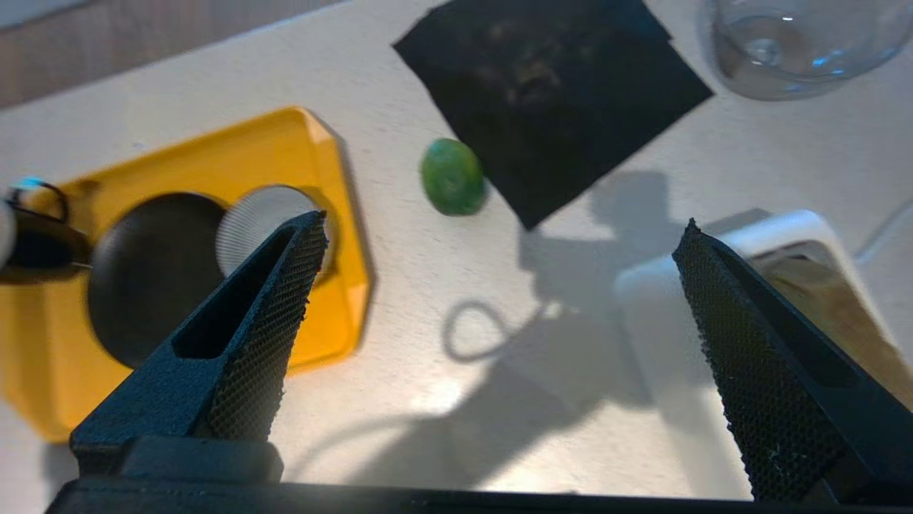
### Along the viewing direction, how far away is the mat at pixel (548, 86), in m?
0.488 metres

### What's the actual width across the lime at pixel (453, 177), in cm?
6.1 centimetres

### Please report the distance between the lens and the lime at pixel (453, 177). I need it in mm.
440 millimetres

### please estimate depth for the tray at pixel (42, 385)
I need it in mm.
514 millimetres

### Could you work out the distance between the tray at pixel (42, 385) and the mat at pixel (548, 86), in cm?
64.6 centimetres

